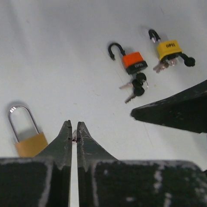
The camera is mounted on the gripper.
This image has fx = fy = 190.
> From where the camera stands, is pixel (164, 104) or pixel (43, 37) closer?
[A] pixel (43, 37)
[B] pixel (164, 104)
[B]
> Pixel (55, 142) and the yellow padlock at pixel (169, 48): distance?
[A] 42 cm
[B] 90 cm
[A]
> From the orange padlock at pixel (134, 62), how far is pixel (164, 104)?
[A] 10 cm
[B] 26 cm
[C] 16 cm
[B]
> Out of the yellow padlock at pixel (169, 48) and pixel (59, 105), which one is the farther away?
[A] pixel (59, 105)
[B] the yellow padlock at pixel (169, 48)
[B]
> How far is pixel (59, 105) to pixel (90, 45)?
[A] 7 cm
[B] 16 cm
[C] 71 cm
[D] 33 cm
[B]
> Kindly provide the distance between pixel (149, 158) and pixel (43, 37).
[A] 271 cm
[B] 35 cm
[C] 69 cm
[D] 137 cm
[B]
